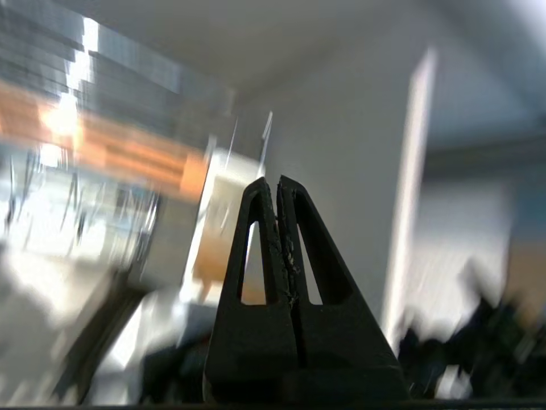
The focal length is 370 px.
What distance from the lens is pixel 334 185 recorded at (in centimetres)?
39.0

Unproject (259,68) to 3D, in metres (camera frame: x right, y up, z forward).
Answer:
(-0.022, 0.212, 0.580)

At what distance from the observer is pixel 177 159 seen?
1.352 ft

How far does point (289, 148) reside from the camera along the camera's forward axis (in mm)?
481

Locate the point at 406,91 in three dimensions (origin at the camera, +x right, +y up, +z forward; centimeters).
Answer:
(12.1, 10.2, 34.8)

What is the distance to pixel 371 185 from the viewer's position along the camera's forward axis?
349mm

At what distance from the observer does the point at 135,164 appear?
1.268ft

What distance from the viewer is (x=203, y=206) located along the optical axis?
0.425 metres

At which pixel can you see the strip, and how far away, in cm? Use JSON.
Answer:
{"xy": [120, 150], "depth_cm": 37.8}

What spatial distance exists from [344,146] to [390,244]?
12.4 cm

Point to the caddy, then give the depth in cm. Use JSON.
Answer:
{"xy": [223, 188], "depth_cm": 44.6}

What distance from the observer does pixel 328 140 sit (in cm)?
42.2

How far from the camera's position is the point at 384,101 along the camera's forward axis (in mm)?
366
